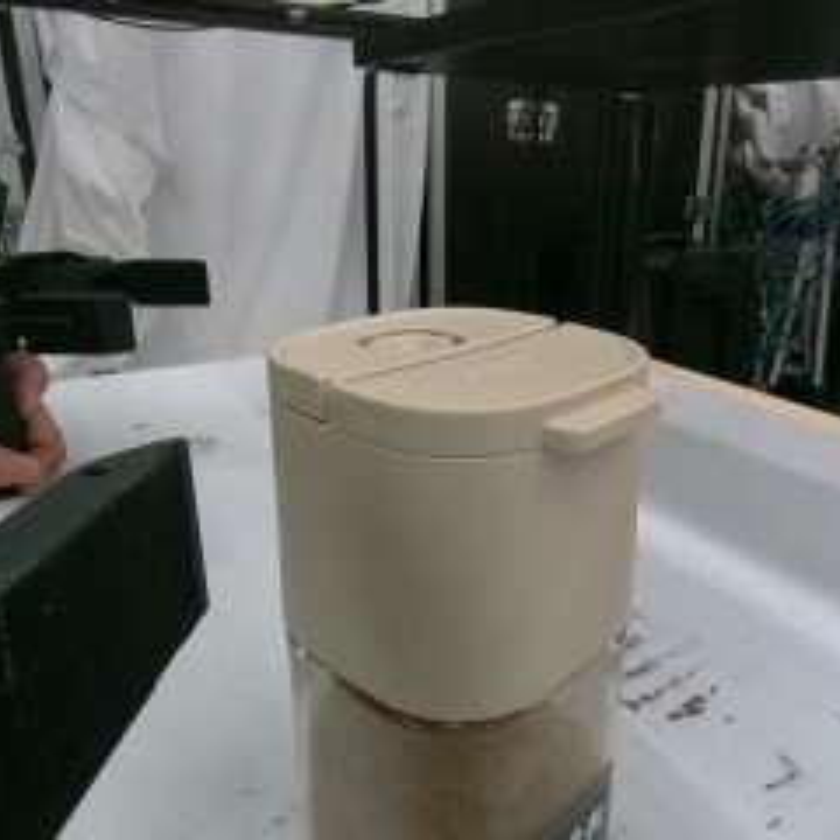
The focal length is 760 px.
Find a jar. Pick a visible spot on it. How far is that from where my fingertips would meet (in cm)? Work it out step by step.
Where the fingertips would meet: pixel (560, 463), depth ≈ 11.2 cm
Jar: pixel (460, 526), depth ≈ 11.0 cm
Forward = object depth - fingertip depth = 11.0 - 11.2 = -0.2 cm
Right of the fingertips ≈ -1.5 cm
Down from the fingertips ≈ 0.9 cm
Total distance = √(forward² + right² + down²) = √((-0.2)² + (-1.5)² + 0.9²) = 1.8 cm
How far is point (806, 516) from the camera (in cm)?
35.9
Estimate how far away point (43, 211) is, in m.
1.543
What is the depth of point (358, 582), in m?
0.120
